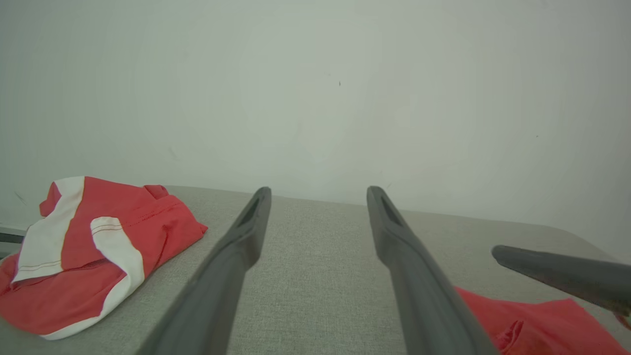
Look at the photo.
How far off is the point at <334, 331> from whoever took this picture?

The point at <334, 331> appears at a camera distance of 232 millimeters.

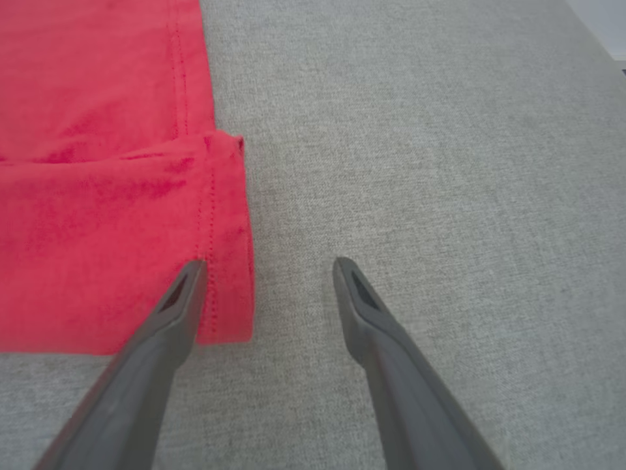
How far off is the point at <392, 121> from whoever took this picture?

The point at <392, 121> appears at a camera distance of 164 millimeters.

